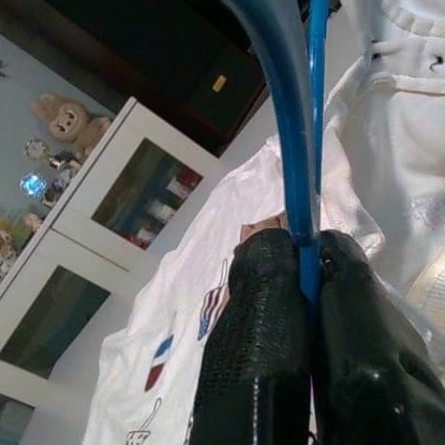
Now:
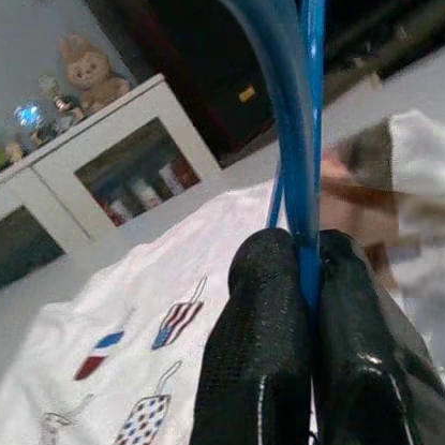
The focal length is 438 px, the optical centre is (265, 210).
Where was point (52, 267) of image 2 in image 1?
[103, 308]
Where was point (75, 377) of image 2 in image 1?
[144, 390]
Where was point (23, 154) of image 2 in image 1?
[41, 221]
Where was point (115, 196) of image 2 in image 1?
[138, 226]
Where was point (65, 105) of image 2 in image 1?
[61, 162]
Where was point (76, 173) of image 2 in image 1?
[93, 218]
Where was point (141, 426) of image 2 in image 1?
hidden
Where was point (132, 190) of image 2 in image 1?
[151, 214]
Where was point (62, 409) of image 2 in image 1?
[140, 421]
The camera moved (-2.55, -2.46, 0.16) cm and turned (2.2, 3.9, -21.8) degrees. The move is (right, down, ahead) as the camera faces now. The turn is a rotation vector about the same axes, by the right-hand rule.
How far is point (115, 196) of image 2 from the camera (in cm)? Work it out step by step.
Match in image 1: (138, 226)
Lens distortion: small
Corrected for the turn = (138, 226) rotated by (-2.2, -3.9, 21.8) degrees = (106, 188)
Parallax in x = 106 - 115 = -9 px, too small to triangulate
Depth ≈ 113.0 cm
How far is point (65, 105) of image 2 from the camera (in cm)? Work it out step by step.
Match in image 1: (61, 162)
Lens distortion: small
Corrected for the turn = (61, 162) rotated by (-2.2, -3.9, 21.8) degrees = (56, 97)
Parallax in x = 56 - 65 = -9 px, too small to triangulate
Depth ≈ 130.9 cm
